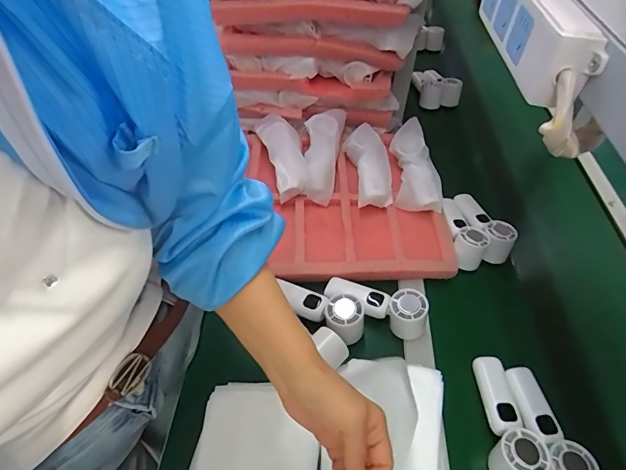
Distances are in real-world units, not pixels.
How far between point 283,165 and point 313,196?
2.98 inches

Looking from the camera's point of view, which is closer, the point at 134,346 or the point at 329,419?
the point at 329,419

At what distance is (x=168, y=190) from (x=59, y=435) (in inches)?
9.11

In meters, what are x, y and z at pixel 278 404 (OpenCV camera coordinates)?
(-0.043, 0.220, 0.512)

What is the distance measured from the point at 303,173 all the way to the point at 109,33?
509 millimetres

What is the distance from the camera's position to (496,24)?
0.320 metres

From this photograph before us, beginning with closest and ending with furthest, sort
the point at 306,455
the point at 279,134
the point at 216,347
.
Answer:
1. the point at 306,455
2. the point at 216,347
3. the point at 279,134

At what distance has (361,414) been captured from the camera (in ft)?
1.063

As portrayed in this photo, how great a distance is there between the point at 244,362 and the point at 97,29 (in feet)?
1.451

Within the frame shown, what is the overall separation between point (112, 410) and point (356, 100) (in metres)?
0.629

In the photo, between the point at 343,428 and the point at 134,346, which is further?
the point at 134,346

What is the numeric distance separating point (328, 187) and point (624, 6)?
0.498 meters

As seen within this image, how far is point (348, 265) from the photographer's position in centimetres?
60.8

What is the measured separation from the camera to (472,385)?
22.01 inches

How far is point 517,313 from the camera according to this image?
1.933 ft

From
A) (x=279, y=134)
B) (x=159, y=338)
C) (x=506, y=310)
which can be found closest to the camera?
(x=159, y=338)

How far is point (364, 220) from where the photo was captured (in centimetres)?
69.0

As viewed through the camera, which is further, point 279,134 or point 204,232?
point 279,134

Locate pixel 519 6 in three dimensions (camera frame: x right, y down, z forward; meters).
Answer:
(0.154, -0.170, 0.278)

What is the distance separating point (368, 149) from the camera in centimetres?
70.8

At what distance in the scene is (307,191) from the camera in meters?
0.690

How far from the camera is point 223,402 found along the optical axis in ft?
1.685

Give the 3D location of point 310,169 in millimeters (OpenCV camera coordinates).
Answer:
(-2, -113, 682)
